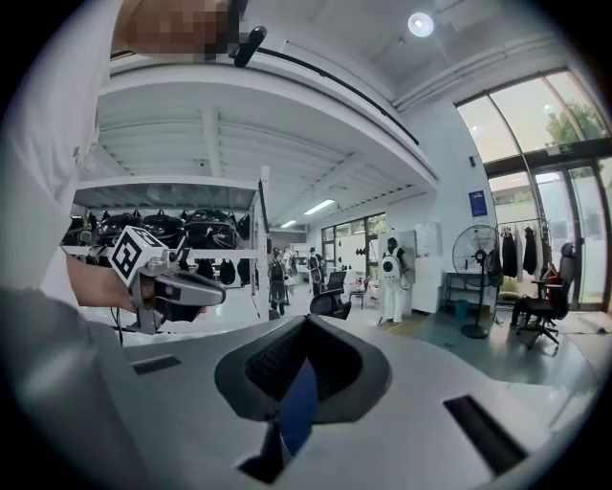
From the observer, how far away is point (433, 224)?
86.99 inches

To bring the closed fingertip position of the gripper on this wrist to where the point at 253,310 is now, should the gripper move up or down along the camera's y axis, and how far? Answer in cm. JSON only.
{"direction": "down", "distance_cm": 41.8}

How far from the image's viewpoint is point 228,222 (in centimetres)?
87.4

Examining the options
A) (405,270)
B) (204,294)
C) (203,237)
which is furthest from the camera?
(405,270)

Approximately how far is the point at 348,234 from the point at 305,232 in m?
1.522

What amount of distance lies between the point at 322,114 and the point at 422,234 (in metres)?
2.687

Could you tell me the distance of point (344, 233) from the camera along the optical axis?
4.737 m

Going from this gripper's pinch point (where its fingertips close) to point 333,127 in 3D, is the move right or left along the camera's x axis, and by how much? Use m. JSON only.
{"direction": "right", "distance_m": 0.267}

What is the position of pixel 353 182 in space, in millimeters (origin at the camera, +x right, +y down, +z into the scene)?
(971, -1331, 2820)

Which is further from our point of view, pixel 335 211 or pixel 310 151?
pixel 335 211

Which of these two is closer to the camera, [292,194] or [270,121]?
[270,121]

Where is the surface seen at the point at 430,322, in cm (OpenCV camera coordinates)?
(194.2, 121.4, 169.6)

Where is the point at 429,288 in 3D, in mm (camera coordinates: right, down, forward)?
(2207, 771, 2087)

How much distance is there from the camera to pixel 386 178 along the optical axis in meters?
2.581

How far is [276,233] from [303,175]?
8.491 ft

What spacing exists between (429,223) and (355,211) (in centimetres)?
226.2

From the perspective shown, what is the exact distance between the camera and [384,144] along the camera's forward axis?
1.381 m

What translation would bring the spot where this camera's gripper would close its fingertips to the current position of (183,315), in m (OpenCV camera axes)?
(-0.215, 0.072, 0.091)

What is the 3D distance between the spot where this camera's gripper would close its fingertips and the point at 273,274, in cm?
321.7

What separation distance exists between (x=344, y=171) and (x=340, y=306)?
199.2cm

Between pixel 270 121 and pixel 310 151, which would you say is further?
pixel 310 151

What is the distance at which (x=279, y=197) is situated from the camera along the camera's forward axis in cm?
357.1

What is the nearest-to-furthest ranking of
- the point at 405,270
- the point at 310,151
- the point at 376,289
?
the point at 310,151
the point at 405,270
the point at 376,289

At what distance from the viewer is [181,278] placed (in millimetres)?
184

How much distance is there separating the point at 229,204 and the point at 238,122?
1.076 metres

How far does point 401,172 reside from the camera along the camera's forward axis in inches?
72.76

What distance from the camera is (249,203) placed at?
116.5 centimetres
